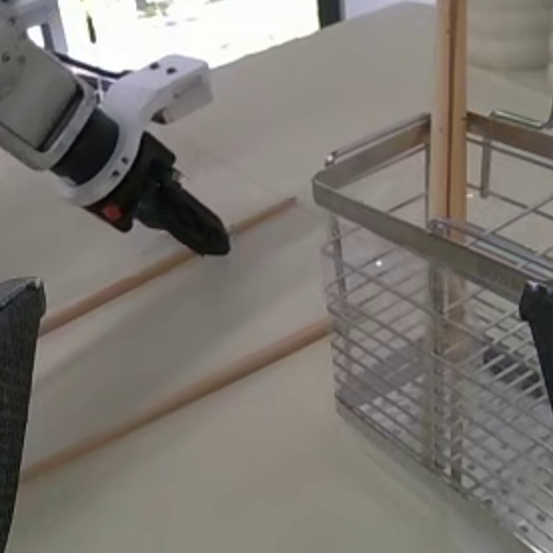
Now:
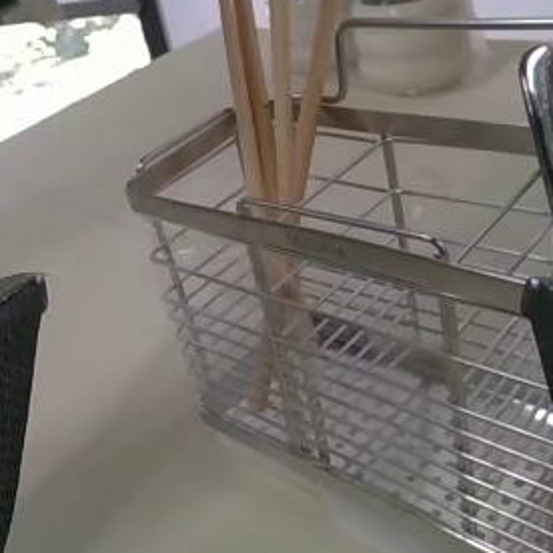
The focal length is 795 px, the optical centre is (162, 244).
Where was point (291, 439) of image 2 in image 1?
[426, 452]
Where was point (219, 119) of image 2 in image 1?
[413, 124]
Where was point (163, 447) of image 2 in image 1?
[289, 427]
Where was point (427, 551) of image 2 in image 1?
out of view
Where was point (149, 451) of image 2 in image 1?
[275, 428]
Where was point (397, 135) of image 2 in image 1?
out of view
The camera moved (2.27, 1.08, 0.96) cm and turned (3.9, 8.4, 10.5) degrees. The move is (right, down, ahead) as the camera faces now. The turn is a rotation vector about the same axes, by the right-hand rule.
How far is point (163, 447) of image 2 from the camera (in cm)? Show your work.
Same point in image 1: (289, 427)
Lens distortion: small
With the camera's turn undone = (289, 427) rotated by (-3.9, -8.4, -10.5) degrees = (209, 466)
Parallax in x = 209 − 163 = 46 px
Pixels from centre = 209 − 162 = 47 px
Depth = (focal length × move right − pixels from centre × move ahead) / parallax = (795 × 2.27 − 47 × 0.96) / 46 = (1804.65 − 45.12) / 46 = 1759.53 / 46 = 38.3 cm
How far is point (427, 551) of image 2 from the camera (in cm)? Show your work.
Same point in image 1: out of view, so can't triangulate
Depth ≈ 28.4 cm
